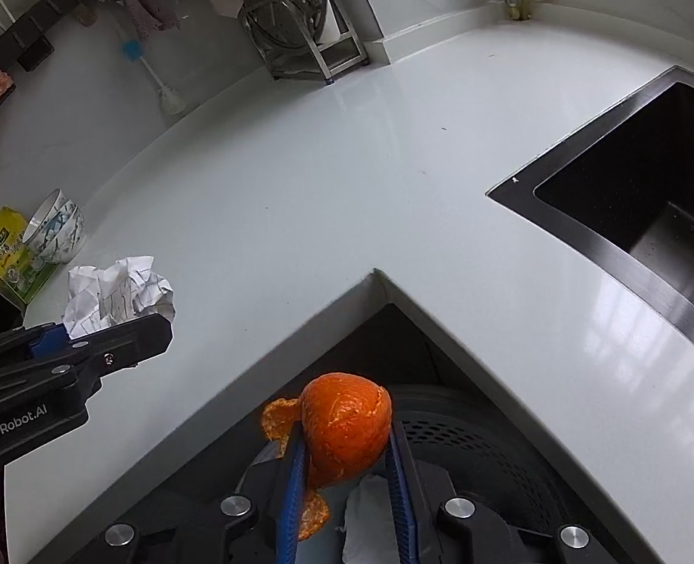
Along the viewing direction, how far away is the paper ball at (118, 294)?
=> That's 14.1 cm.
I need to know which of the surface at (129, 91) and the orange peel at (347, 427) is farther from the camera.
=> The surface at (129, 91) is the farther one.
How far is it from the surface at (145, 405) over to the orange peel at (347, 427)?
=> About 21.9 cm, straight-line.
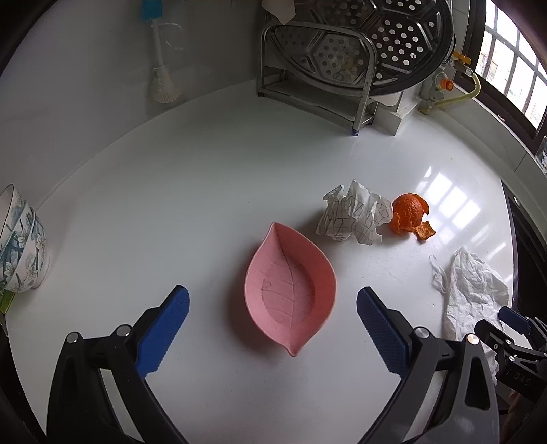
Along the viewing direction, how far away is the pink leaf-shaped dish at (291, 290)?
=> That's 15.6 cm.
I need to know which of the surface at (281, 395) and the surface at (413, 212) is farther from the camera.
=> The surface at (413, 212) is the farther one.
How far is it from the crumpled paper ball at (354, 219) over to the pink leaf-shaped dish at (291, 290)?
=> About 7.2 cm, straight-line.
